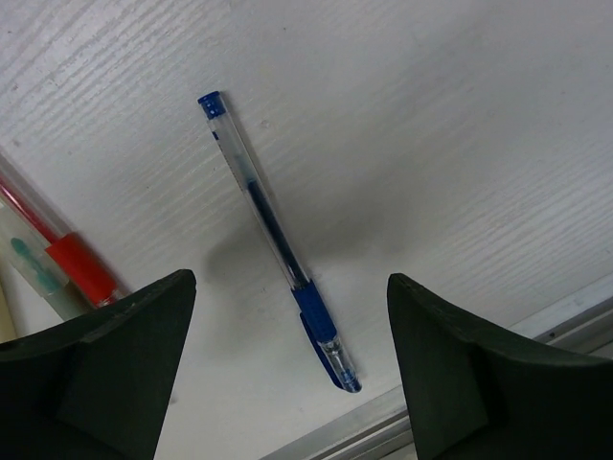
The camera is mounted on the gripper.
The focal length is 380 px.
At what distance from the camera does the blue pen at (320,328) appear? Tell me briefly.
=> Depth: 167 mm.
Lateral offset direction of the blue pen at (320,328) relative to the TCP: left or right? Answer in a sentence.
=> I'd say right.
